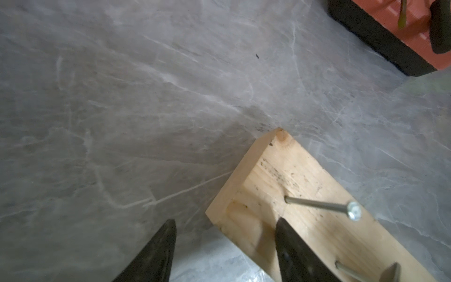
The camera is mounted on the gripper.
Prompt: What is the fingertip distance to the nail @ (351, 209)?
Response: 65mm

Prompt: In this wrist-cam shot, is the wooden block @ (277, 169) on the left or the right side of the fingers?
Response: right

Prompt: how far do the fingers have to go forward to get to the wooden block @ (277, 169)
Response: 24mm

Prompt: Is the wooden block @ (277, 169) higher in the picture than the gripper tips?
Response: yes

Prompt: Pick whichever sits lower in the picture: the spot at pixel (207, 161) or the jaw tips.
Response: the jaw tips

